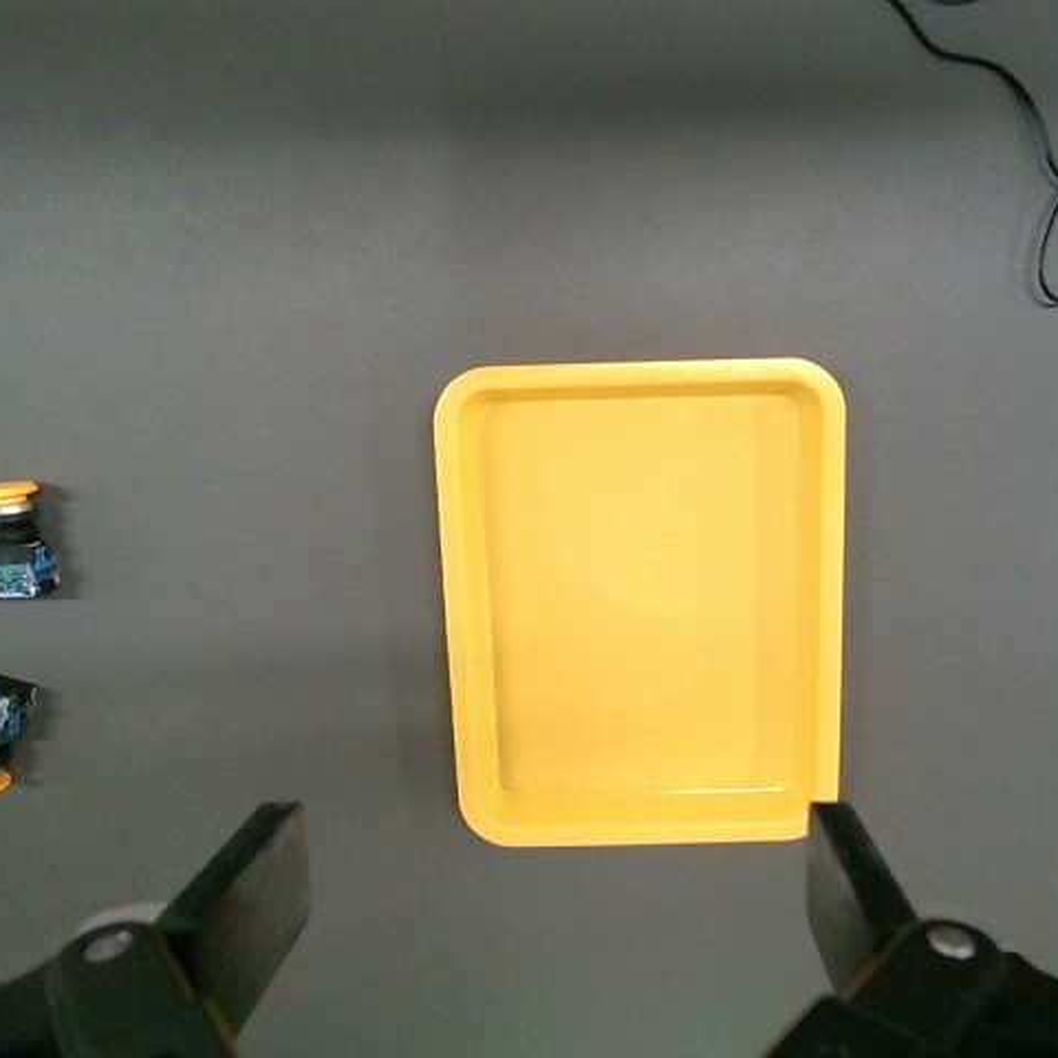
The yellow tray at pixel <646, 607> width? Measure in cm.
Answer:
About 26.5 centimeters
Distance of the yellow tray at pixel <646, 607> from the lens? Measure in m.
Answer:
About 0.597 meters
